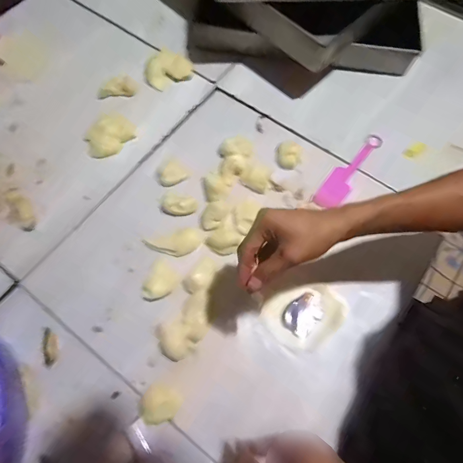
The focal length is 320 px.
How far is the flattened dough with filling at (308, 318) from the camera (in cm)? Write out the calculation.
Endpoints: (275, 338), (330, 288)
True size ≈ 10.9 cm
Apparent size = √((330 - 275)² + (338 - 288)²) = 74 px
Depth = focal length · true size / apparent size = 320 · 10.9 / 74 = 47.1 cm
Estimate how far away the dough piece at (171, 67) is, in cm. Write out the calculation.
Endpoints: (144, 70), (193, 70)
True size ≈ 9.5 cm
Apparent size = 193 - 144 = 49 px
Depth = focal length · true size / apparent size = 320 · 9.5 / 49 = 62.0 cm
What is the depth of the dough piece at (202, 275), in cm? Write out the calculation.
Endpoints: (214, 260), (188, 292)
True size ≈ 6.1 cm
Apparent size = √((214 - 188)² + (292 - 260)²) = 41 px
Depth = focal length · true size / apparent size = 320 · 6.1 / 41 = 47.6 cm
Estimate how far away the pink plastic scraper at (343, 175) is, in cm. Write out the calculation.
Endpoints: (375, 135), (322, 207)
True size ≈ 15.9 cm
Apparent size = √((375 - 322)² + (207 - 135)²) = 89 px
Depth = focal length · true size / apparent size = 320 · 15.9 / 89 = 57.2 cm
